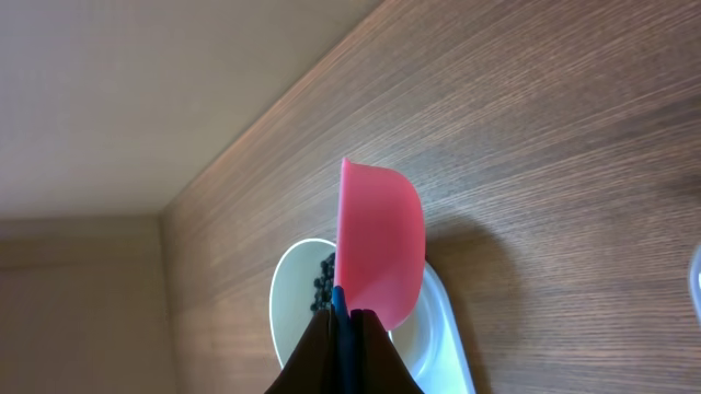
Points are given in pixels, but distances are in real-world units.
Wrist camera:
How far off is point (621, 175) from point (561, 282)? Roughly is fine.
approx. 0.09 m
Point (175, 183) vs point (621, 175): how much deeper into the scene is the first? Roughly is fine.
approx. 0.54 m
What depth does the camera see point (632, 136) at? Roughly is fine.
approx. 0.24 m
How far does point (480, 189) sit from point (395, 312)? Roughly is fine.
approx. 0.22 m
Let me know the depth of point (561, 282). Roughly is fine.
approx. 0.27 m
